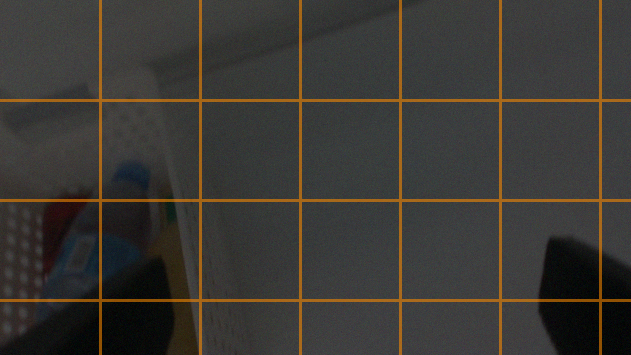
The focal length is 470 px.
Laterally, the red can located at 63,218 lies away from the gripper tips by 0.257 m to the left.
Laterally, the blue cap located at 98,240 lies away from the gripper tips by 0.186 m to the left.
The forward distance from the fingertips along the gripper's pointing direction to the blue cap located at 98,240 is 0.223 m.
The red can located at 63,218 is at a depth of 0.445 m.
